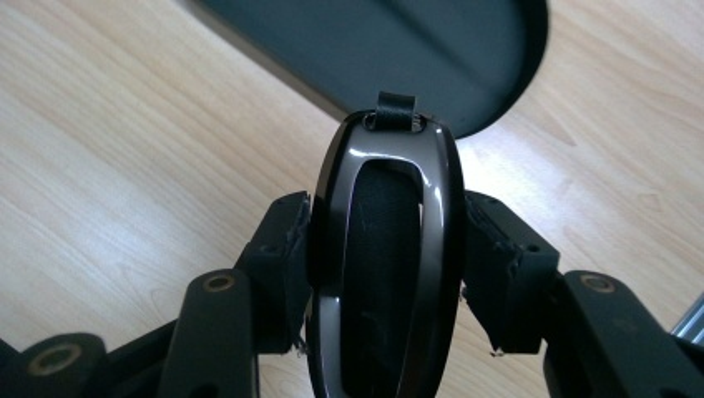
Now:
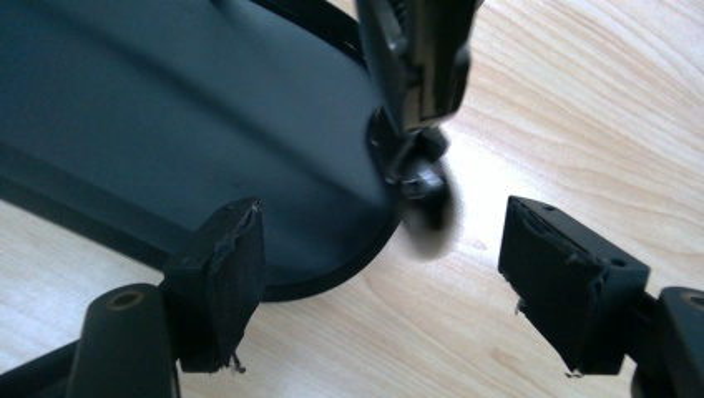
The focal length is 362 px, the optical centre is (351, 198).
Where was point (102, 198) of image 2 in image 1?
[293, 55]
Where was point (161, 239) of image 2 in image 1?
[330, 93]
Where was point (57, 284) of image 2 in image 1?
[254, 113]
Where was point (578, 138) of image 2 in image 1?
[674, 69]
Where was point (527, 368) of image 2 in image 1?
[589, 249]
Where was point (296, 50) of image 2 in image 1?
out of view
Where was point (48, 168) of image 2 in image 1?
[261, 27]
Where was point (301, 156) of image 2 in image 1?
[443, 48]
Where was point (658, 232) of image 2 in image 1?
out of view
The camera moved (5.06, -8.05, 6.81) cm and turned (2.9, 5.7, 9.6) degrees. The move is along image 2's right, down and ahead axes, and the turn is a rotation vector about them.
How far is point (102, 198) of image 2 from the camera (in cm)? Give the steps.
Match in image 1: (293, 55)
Lens distortion: small
Without the rotation = (293, 55) rotated by (-2.9, -5.7, -9.6) degrees = (235, 87)
Disparity in x = 235 - 102 = 133 px
Pixels from centre = 235 - 351 = -116 px
Depth = (focal length × move right - pixels from centre × move ahead) / disparity = (362 × 5.06 - (-116) × 6.81) / 133 = (1831.72 - (-789.96)) / 133 = 2621.68 / 133 = 19.7 cm
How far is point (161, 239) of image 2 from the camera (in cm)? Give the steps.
Match in image 1: (330, 93)
Lens distortion: small
Without the rotation = (330, 93) rotated by (-2.9, -5.7, -9.6) degrees = (278, 119)
Disparity in y = 119 - 239 = -120 px
Pixels from centre = 119 - 198 = -79 px
Depth = (focal length × move down - pixels from centre × move ahead) / disparity = (362 × (-8.05) - (-79) × 6.81) / (-120) = (-2914.1 - (-537.99)) / (-120) = -2376.11 / (-120) = 19.8 cm
